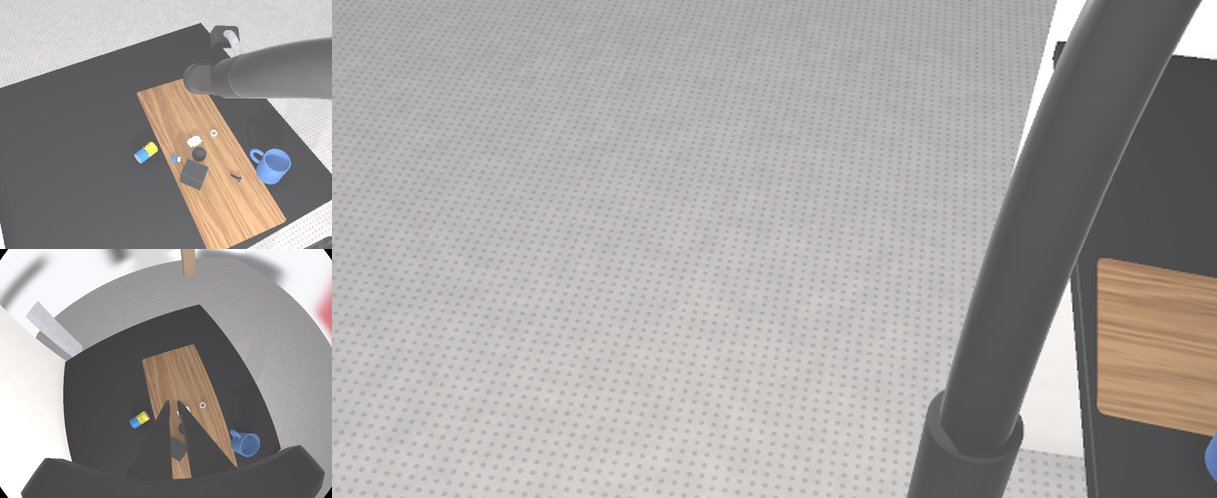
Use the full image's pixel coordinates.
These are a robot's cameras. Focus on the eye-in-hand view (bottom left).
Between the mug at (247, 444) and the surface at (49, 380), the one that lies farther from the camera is the surface at (49, 380).
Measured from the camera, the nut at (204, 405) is 38.5 cm away.
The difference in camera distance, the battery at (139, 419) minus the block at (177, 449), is 7.3 cm.
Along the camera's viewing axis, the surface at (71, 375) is 53.9 cm out.
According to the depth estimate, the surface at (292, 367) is 121.9 cm from the camera.
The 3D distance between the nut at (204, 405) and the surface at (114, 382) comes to 35.5 cm.
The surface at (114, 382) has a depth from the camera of 47.8 cm.
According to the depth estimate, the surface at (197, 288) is 214.9 cm from the camera.
